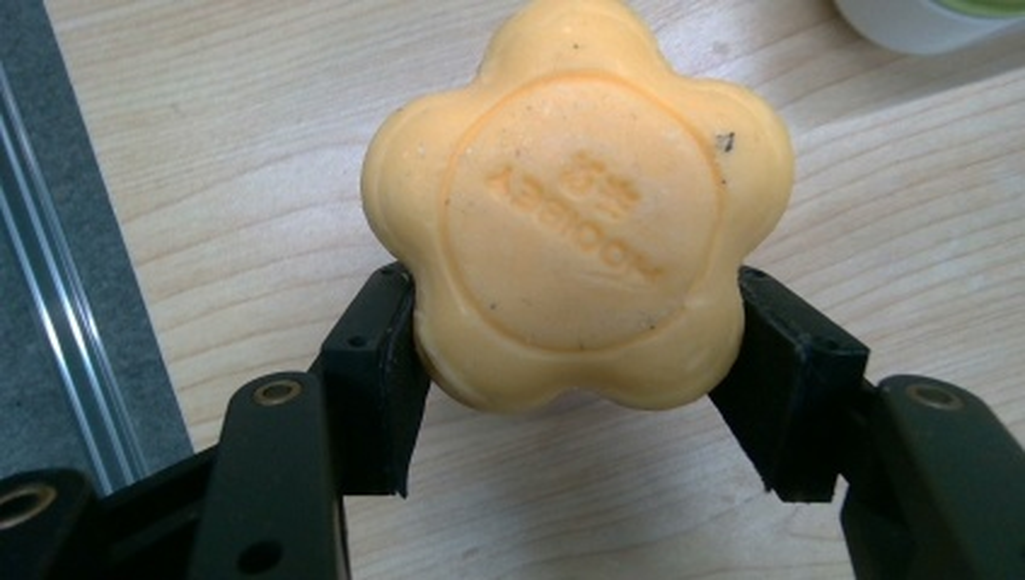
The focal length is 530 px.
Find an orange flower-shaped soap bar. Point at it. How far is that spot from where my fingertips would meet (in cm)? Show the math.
Where the fingertips would meet: pixel (559, 299), depth ~ 11.2 cm
Orange flower-shaped soap bar: pixel (578, 182), depth ~ 6.7 cm
Ahead = object depth - fingertip depth = 6.7 - 11.2 = -4.5 cm
Right of the fingertips ~ -0.1 cm
Down from the fingertips ~ -1.6 cm
Straight-line distance = sqrt(ahead**2 + right**2 + down**2) = sqrt((-4.5)**2 + (-0.1)**2 + (-1.6)**2) = 4.8 cm
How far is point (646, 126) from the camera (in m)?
0.066
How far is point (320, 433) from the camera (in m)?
0.062
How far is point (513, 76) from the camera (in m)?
0.070
